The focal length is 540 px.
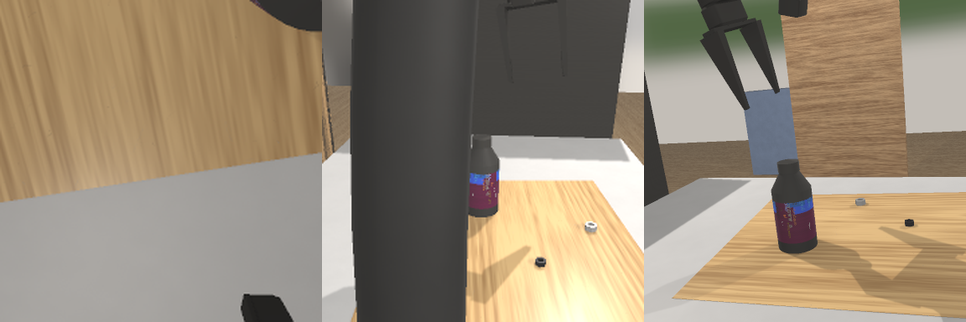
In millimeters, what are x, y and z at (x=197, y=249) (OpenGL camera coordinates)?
(22, -55, -354)

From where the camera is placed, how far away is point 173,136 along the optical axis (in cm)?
32.7

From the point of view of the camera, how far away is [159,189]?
340mm

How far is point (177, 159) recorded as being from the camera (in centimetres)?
33.2

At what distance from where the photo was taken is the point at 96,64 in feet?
1.02

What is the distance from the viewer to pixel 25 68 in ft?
1.03

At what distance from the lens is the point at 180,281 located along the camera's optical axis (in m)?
0.36

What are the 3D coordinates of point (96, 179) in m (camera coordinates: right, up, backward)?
(-0.040, -0.012, -0.339)

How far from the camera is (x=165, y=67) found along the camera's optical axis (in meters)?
0.31

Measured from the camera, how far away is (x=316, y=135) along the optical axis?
0.32m

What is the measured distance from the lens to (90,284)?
0.37 m
